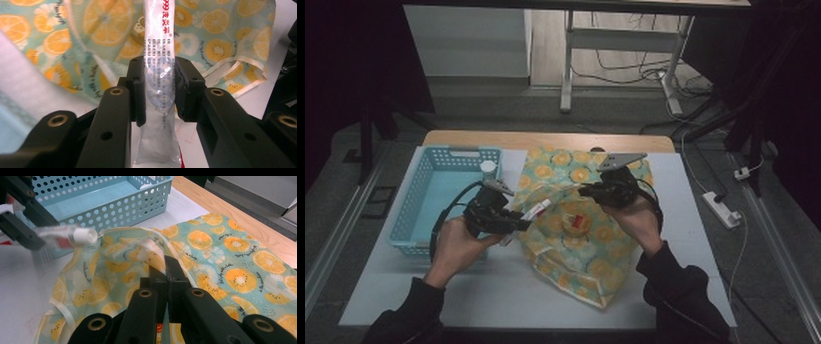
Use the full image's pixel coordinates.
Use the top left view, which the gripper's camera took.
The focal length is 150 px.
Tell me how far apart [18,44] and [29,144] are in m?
0.21

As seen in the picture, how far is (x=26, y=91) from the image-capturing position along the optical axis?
0.620 ft

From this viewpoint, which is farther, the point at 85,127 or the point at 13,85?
the point at 13,85

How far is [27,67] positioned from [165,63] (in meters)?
0.20

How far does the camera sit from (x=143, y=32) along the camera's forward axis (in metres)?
0.22

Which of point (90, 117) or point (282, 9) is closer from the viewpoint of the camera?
point (90, 117)

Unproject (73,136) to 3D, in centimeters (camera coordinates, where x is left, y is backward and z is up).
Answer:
(3.0, -6.0, -2.1)

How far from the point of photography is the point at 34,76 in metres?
0.20

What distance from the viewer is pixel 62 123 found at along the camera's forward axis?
0.06m

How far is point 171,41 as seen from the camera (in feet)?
0.34

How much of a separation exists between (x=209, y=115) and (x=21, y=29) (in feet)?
0.84

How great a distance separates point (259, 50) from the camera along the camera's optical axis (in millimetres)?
223

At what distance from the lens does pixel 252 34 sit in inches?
9.05

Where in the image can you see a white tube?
(159, 87)

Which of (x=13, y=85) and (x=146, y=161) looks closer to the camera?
(x=146, y=161)

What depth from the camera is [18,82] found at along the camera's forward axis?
7.49 inches

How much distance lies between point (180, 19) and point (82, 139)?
26.9cm

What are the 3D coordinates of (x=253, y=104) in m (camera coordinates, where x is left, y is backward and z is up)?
(-0.179, -0.253, -0.035)
